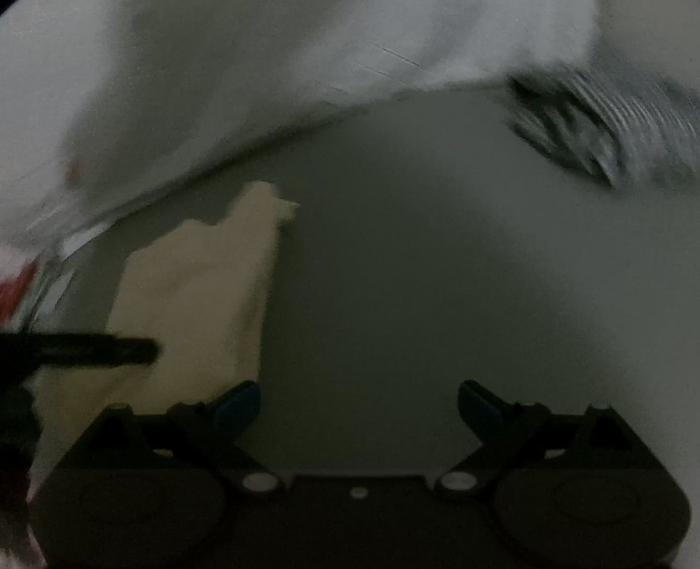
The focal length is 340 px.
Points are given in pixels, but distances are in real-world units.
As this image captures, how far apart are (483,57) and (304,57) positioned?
288 millimetres

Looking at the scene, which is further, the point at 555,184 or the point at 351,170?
the point at 351,170

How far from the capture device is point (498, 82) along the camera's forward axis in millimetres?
455

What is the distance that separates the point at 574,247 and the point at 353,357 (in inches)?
7.06

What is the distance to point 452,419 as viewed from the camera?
0.17 metres

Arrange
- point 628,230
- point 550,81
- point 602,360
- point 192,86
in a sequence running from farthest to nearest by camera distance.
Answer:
point 192,86 → point 550,81 → point 628,230 → point 602,360

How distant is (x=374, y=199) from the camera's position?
1.036 feet

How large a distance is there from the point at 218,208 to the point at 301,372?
0.30 metres

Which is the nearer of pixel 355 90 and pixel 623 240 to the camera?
pixel 623 240

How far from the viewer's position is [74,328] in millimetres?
374

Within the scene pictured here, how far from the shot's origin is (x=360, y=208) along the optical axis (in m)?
0.31

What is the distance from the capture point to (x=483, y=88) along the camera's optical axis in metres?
0.45

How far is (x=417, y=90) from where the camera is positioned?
478mm

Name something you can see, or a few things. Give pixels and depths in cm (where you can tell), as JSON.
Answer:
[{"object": "white sheet", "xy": [264, 63], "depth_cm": 37.5}, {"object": "dark bar", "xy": [82, 348], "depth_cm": 13.5}, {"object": "checked garment", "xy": [628, 122]}, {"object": "cream garment", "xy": [196, 294]}]

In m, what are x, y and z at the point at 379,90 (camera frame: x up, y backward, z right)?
(0.307, -0.467, 0.043)

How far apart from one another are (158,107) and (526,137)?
0.49m

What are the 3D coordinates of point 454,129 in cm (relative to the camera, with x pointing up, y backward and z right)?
(19.3, -37.1, 12.7)

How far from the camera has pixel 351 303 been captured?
24.1cm
